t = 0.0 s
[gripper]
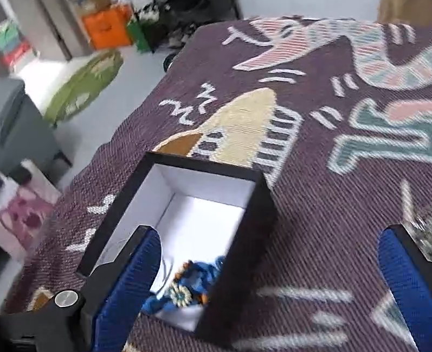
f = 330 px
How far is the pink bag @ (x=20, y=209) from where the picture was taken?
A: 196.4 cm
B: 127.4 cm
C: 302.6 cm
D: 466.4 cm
B
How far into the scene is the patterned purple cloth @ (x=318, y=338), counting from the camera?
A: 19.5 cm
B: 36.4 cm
A
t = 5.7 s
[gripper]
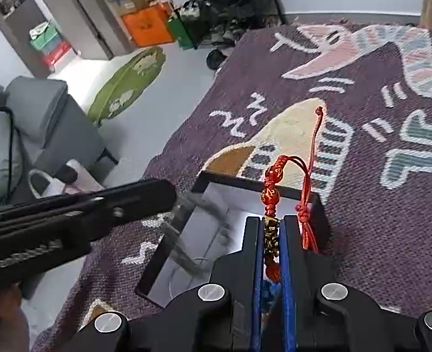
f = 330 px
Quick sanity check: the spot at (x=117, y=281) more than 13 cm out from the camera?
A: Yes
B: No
A
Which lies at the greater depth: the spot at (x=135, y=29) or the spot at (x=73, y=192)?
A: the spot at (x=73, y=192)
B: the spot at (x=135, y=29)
B
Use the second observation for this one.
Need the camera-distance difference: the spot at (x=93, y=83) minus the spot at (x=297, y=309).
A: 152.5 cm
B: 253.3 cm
B
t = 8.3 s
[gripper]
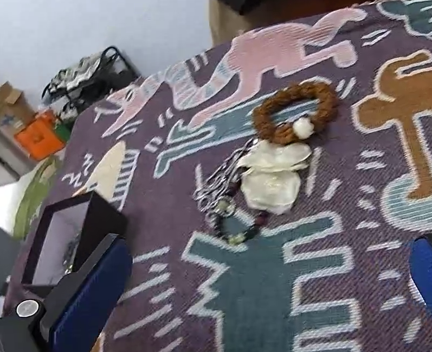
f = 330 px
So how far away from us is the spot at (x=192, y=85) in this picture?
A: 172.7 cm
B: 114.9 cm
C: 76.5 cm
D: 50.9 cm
D
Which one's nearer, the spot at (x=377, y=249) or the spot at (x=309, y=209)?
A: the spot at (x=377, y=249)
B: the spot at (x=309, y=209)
A
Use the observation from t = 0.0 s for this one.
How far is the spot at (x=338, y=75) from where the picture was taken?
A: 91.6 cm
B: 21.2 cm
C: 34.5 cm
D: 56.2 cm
C
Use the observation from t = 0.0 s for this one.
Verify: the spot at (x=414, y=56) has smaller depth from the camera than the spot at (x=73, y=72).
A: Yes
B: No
A
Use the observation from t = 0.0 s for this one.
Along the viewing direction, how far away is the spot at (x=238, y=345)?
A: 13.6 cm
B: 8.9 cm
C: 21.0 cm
C
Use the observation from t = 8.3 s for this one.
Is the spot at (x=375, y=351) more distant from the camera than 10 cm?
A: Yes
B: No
A
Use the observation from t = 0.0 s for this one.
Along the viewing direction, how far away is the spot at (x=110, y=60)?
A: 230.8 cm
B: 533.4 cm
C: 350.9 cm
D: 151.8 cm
A
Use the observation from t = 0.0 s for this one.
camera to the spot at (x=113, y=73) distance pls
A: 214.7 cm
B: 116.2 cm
A
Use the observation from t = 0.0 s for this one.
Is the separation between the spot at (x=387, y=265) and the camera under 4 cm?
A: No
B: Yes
A
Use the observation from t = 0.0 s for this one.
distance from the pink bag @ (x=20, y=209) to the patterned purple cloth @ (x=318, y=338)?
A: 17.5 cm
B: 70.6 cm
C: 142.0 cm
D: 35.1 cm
C
